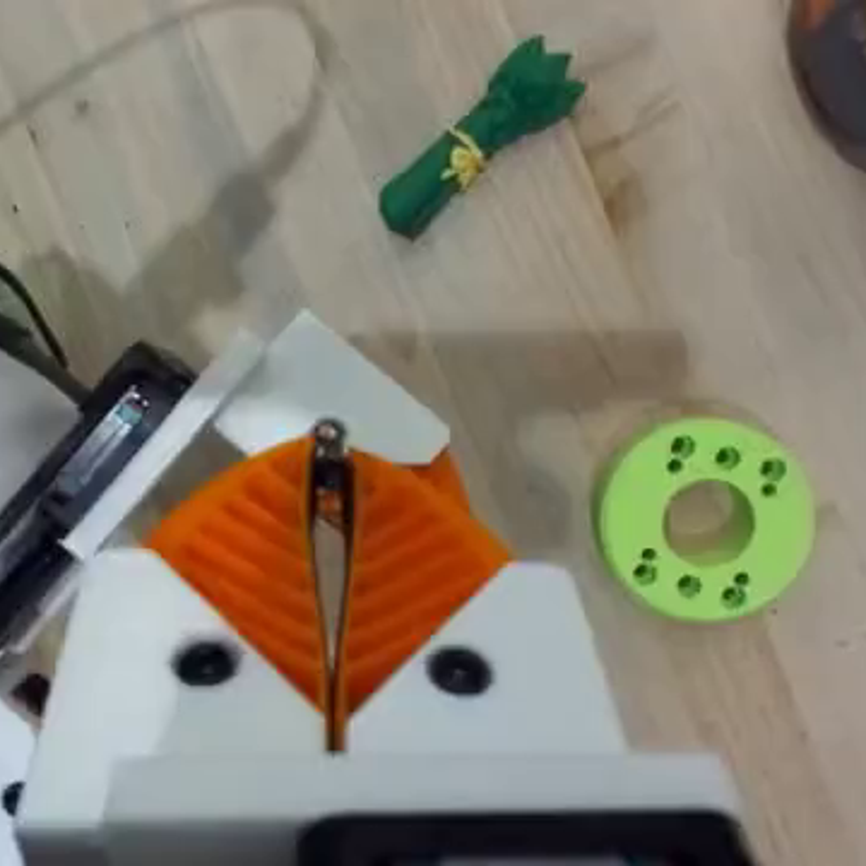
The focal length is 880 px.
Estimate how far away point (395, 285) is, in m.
0.401
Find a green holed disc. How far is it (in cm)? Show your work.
Pixel: (706, 465)
Edges: (632, 443), (781, 592)
Size in pixels = √((781 − 632)² + (592 − 443)²) = 211 px
Actual size ≈ 9.0 cm
Depth = focal length × actual size / size in pixels = 880 × 9.0 / 211 = 37.5 cm
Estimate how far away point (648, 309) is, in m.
0.390
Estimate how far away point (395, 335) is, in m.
0.403
